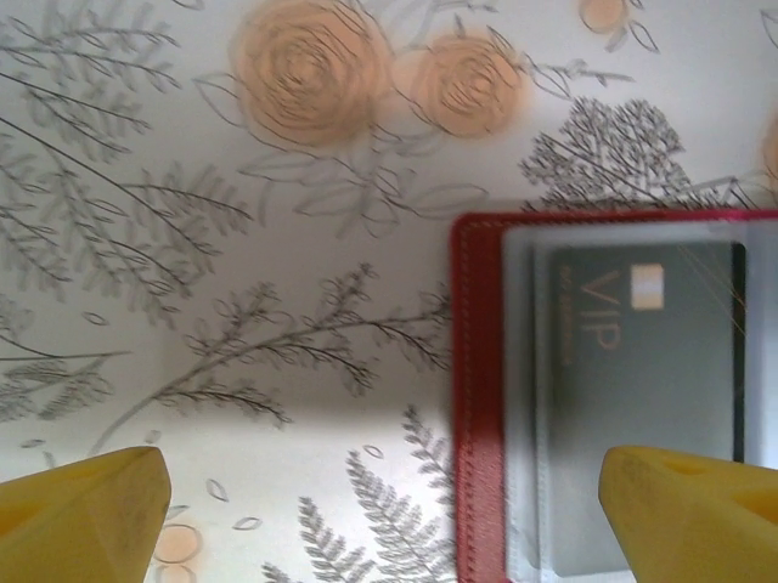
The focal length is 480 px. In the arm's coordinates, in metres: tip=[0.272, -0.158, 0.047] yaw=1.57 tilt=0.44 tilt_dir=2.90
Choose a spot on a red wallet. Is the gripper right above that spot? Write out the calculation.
Red wallet: pixel (477, 233)
Going straight down, the gripper lands at: (387, 415)
Error right in the image: about 0.024 m
Error up in the image: about 0.048 m
Image right, in the arm's axes = (cos(yaw), sin(yaw)) = (cos(1.57), sin(1.57)) = (0.001, 1.000)
Image up, in the arm's axes = (-sin(yaw), cos(yaw)) = (-1.000, 0.001)
Move = error right * image right + error up * image up = 0.024 * (0.001, 1.000) + 0.048 * (-1.000, 0.001) = (-0.048, 0.024) m
New position = tip + move = (0.272, -0.158) + (-0.048, 0.024) = (0.224, -0.134) m
Distance to move = sqrt((-0.048)^2 + 0.024^2) = 0.054 m
Lined up (within 0.02 m)? 0.054 >= 0.02, so no
